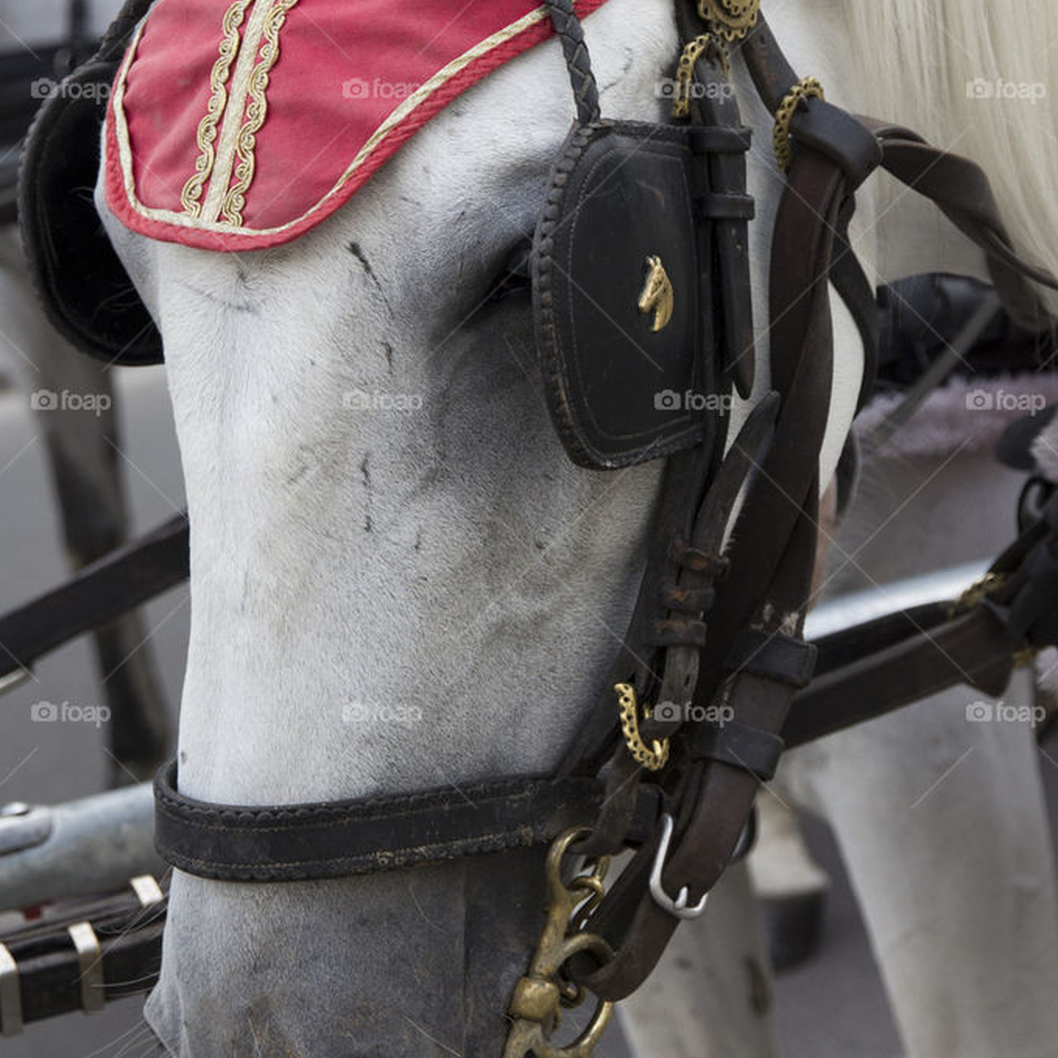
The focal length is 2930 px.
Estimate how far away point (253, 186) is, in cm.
99.4
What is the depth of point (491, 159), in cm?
99.4
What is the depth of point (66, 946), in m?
1.25
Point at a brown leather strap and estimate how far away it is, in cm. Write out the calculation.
Pixel: (748, 580)
Endpoints: (628, 993), (839, 167)
Apparent span = sqrt((839 - 628)^2 + (993 - 167)^2) = 853 px
True span: about 31.0 cm
Depth = focal length * true span / apparent span = 2930 * 31.0 / 853 = 106.5 cm
